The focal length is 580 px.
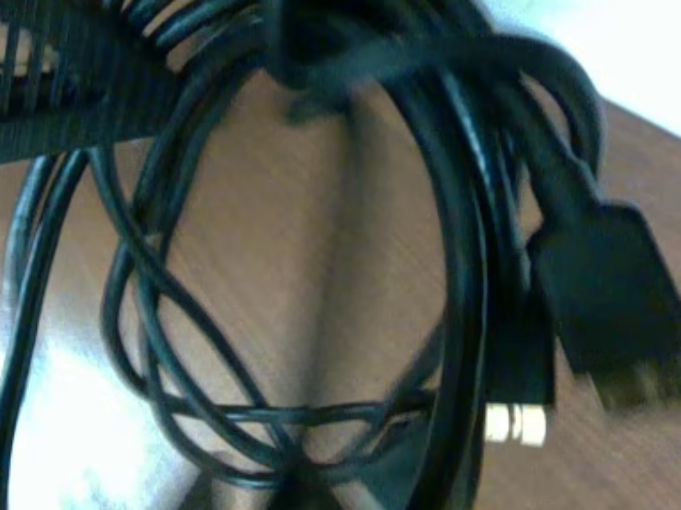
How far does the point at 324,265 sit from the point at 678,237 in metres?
0.294

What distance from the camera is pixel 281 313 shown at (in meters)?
0.556

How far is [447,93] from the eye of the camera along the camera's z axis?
0.349 feet

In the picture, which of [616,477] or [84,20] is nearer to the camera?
[84,20]

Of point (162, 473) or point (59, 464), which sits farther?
point (59, 464)

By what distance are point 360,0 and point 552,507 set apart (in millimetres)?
400

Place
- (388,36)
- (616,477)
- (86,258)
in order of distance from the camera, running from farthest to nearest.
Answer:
(86,258), (616,477), (388,36)

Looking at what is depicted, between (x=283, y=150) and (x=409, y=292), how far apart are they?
0.816ft

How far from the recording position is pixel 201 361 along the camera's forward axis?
548mm

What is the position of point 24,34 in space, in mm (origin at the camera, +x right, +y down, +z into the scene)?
(-57, -40, 98)

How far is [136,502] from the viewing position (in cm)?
49.2

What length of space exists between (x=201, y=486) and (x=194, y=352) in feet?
0.423

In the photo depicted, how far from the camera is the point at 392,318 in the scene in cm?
52.2

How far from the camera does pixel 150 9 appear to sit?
0.391 feet

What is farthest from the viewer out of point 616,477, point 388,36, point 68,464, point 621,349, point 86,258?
point 86,258

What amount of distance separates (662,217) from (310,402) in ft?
1.072

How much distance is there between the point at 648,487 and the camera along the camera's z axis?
1.329 ft

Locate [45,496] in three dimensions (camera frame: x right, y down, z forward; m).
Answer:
(-0.285, 0.234, 0.518)

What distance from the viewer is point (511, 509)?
41.8 cm

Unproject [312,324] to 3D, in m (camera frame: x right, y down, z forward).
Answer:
(-0.028, 0.065, 0.540)

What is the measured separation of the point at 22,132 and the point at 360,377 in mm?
424

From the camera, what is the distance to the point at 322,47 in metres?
0.112

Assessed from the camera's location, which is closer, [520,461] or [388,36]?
[388,36]
